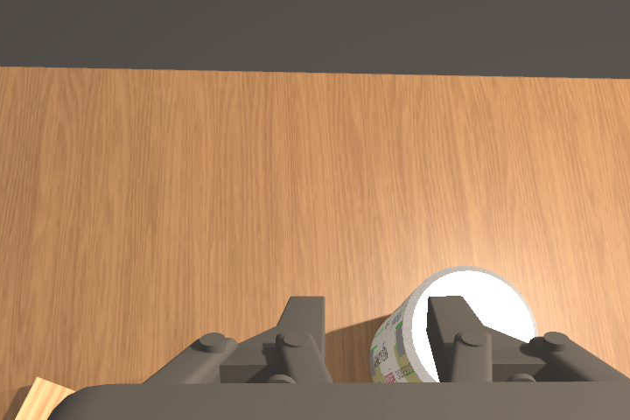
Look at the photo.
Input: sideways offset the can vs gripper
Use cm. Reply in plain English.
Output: Looks like 2.9 cm to the right.
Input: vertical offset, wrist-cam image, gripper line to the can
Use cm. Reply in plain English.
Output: The can is 10.5 cm down.
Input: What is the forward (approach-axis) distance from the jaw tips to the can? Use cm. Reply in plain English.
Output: 17.7 cm from the fingertips.
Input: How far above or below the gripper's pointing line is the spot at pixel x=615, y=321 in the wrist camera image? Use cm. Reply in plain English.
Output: Nudge it 16.9 cm down.
